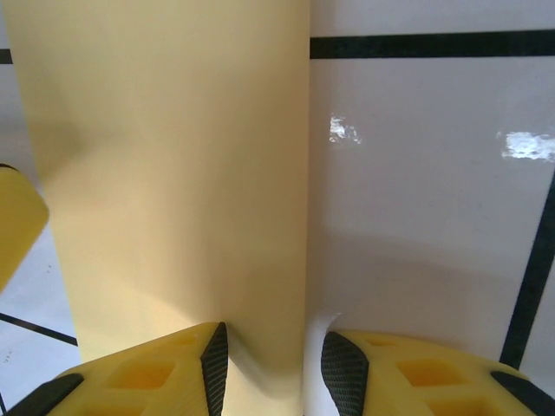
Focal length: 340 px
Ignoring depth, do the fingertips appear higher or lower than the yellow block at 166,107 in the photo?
Lower.
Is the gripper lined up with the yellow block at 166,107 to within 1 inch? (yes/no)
No
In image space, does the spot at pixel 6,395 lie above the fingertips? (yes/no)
No.
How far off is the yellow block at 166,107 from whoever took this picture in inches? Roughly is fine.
Approximately 3 inches.
